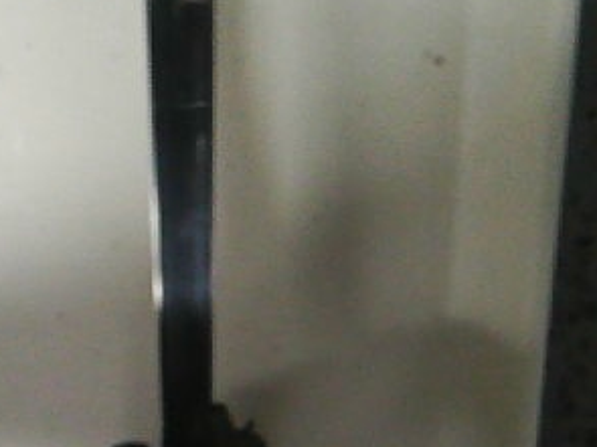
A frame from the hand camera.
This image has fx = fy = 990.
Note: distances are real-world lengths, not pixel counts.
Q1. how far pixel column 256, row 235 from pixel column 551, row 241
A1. 37 mm

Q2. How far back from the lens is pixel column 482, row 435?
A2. 134 mm

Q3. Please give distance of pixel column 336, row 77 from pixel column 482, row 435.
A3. 50 mm

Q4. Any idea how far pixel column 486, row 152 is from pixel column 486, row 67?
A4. 10 mm

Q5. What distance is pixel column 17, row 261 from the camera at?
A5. 124 mm

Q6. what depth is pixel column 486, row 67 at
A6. 123 mm

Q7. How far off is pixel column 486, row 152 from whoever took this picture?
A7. 125 mm

